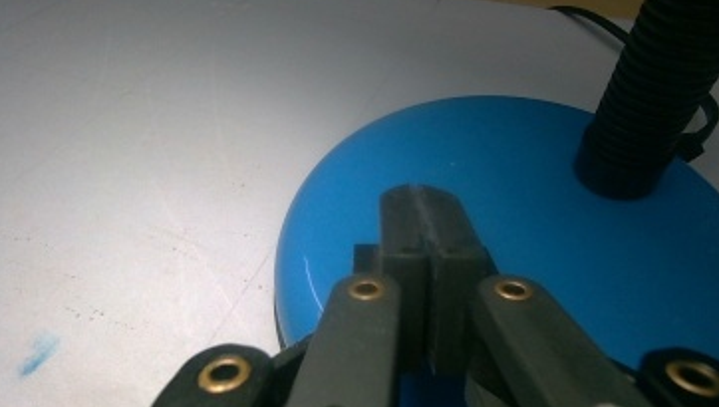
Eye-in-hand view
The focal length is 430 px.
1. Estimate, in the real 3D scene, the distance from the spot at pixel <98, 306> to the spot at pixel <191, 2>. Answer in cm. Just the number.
22.2
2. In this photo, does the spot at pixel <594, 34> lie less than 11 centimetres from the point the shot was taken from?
No
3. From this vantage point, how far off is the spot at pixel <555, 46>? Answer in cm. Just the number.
22.7
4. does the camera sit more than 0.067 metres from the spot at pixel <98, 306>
Yes
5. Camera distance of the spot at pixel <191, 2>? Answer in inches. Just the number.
11.4
